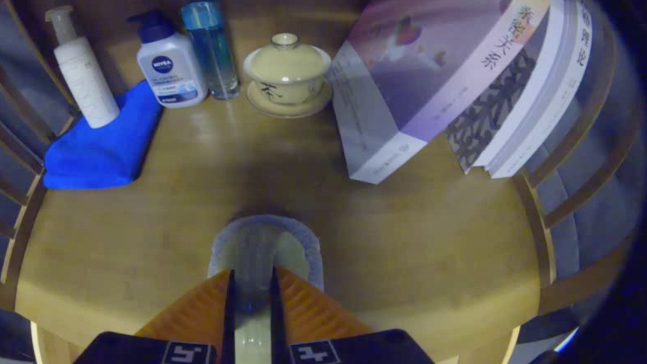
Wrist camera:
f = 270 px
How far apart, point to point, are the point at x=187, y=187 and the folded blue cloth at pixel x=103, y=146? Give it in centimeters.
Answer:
Close to 10.9 centimeters.
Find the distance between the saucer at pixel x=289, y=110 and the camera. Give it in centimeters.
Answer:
23.7 centimeters, roughly.
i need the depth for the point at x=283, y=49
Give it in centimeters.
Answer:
About 20.3 centimeters from the camera.
